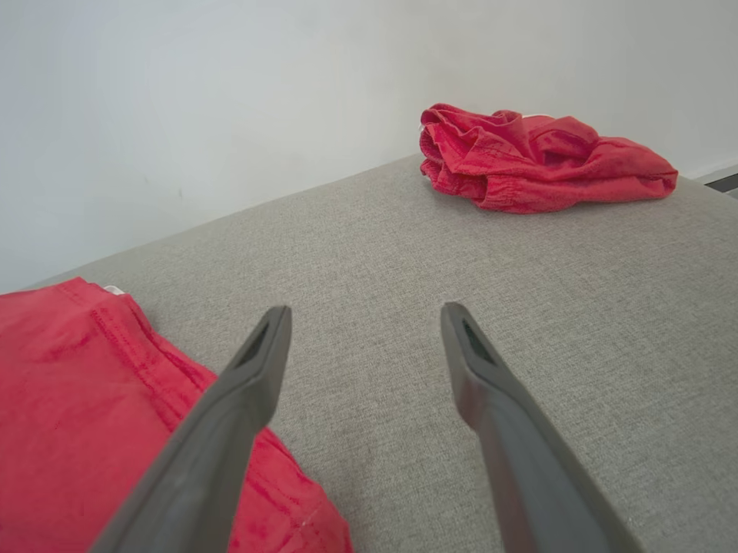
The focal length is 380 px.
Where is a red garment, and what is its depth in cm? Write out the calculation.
Pixel: (534, 163)
Edges: (422, 152), (677, 178)
Size in pixels = √((677 − 422)² + (178 − 152)²) = 256 px
True size ≈ 19.1 cm
Depth = focal length × true size / size in pixels = 380 × 19.1 / 256 = 28.4 cm
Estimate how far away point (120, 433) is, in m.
0.174
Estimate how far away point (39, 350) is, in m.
0.216
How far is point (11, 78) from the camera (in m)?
0.441
